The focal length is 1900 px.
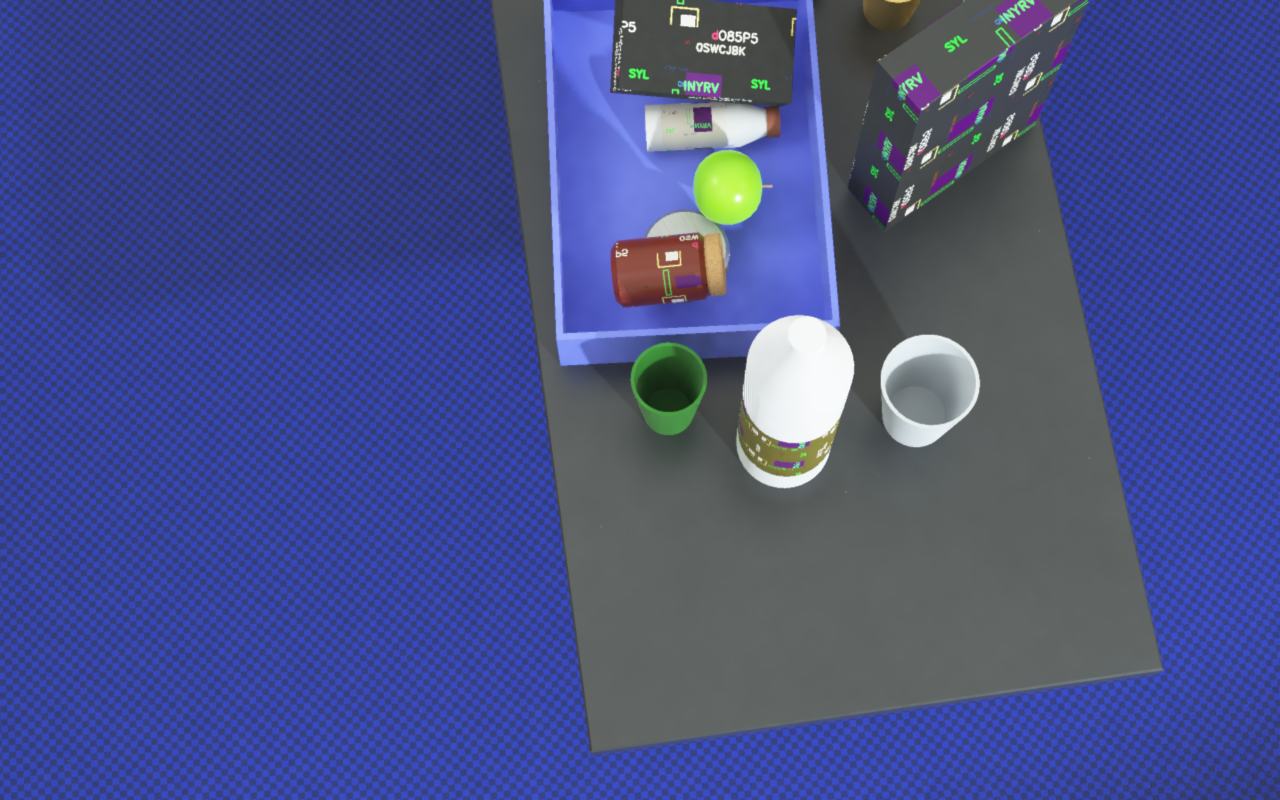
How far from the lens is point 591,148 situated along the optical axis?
6.143 ft

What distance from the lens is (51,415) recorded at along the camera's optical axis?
2.43 metres

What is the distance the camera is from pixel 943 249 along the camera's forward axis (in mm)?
1840

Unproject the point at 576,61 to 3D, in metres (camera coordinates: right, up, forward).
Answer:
(-0.064, 0.339, 1.900)

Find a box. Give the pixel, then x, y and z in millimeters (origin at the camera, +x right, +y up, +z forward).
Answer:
(704, 51), at (61, 329, 1790)

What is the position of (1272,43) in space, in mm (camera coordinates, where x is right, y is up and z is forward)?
(855, 482, 2566)

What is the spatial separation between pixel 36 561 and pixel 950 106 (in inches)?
52.84

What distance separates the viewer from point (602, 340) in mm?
1745

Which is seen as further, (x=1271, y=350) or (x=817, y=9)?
(x=1271, y=350)

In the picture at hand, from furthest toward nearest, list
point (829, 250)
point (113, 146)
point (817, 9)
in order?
point (113, 146) > point (817, 9) > point (829, 250)

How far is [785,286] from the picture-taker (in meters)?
1.83

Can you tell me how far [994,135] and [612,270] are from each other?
39.3cm

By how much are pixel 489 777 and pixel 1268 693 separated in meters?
0.95

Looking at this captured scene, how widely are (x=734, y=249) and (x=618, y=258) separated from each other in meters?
0.15

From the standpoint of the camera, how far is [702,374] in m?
1.71

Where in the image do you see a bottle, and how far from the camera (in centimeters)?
(792, 399), 153.7 centimeters

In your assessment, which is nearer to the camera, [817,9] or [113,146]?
[817,9]

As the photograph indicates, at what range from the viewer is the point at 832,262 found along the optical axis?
1757 mm

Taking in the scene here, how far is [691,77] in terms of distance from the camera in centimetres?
178.9
